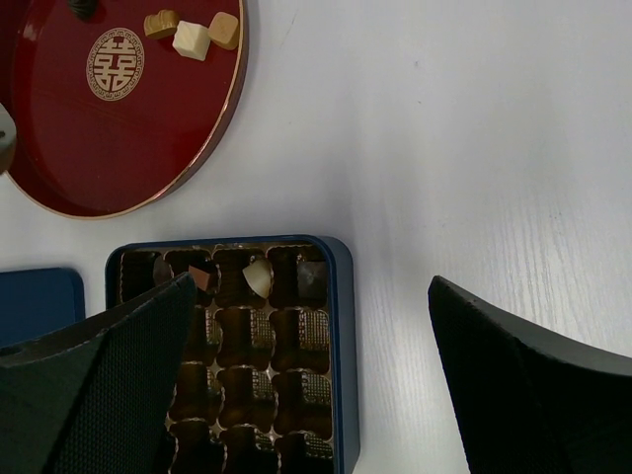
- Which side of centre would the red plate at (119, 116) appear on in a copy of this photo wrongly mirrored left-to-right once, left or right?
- right
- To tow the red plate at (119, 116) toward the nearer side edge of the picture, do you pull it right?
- no
